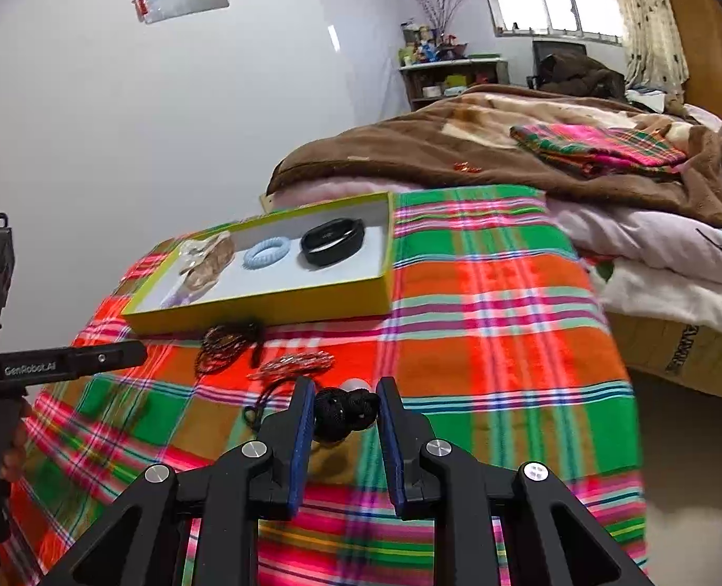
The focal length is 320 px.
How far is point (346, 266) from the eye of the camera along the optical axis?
0.287 m

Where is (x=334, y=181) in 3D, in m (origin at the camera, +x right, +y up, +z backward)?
(-0.044, 0.191, -0.528)

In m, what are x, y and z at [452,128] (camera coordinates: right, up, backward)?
(0.212, 0.378, -0.650)

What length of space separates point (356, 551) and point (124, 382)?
0.251 m

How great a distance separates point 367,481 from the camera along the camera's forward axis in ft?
0.453

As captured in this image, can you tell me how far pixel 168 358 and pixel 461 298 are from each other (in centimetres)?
24.9

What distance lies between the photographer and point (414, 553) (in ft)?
0.341

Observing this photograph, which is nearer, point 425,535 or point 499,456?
point 425,535

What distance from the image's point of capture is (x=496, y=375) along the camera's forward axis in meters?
0.165

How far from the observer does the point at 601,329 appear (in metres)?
0.167

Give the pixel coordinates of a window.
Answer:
[549,8]

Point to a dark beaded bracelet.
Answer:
(230, 345)

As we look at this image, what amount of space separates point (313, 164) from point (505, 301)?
462 millimetres

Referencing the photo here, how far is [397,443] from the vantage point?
7.8 centimetres

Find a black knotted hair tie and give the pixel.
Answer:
[345, 411]

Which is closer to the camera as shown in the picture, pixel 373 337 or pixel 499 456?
pixel 499 456

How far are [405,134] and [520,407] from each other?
615mm

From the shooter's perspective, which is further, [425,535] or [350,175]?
[350,175]

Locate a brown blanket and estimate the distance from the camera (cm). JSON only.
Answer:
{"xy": [450, 144], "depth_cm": 58.6}

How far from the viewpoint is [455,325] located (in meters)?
0.203

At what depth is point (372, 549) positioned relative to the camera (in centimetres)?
10.9

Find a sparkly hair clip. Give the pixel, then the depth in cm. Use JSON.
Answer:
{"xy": [293, 366], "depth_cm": 20.5}
